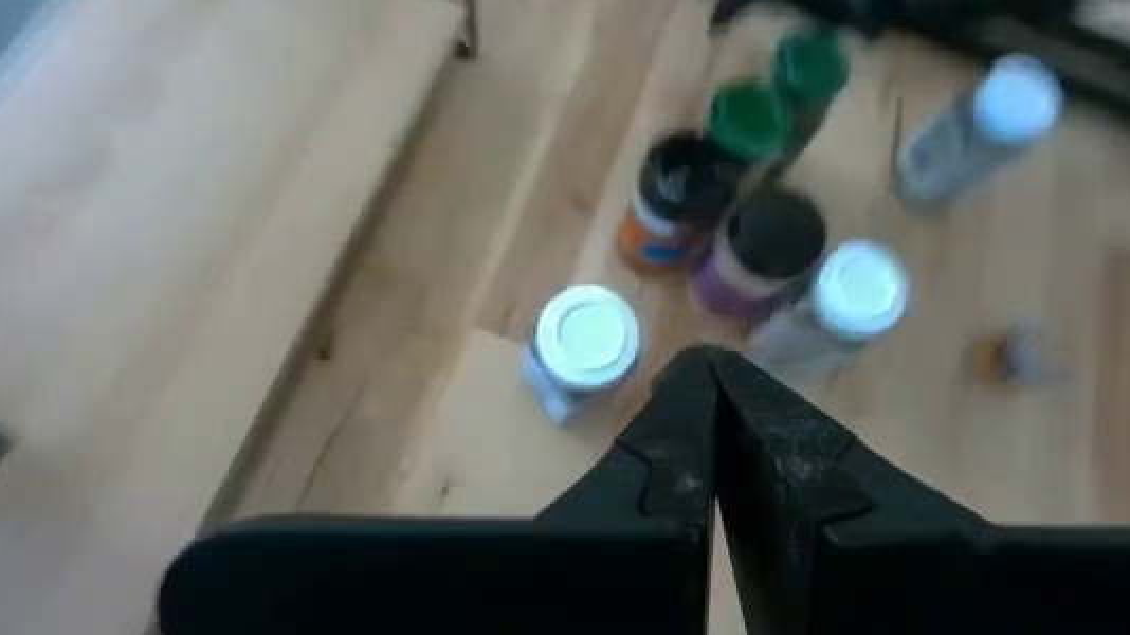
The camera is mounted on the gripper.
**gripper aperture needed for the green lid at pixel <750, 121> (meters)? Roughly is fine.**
0.04 meters

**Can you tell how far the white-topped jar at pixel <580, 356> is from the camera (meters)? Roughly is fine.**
0.30 meters

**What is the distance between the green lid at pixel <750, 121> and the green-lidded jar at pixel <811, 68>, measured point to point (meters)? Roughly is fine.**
0.05 meters

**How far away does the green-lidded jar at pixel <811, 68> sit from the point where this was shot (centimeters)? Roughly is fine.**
36 centimeters

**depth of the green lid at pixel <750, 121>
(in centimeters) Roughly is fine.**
35 centimeters

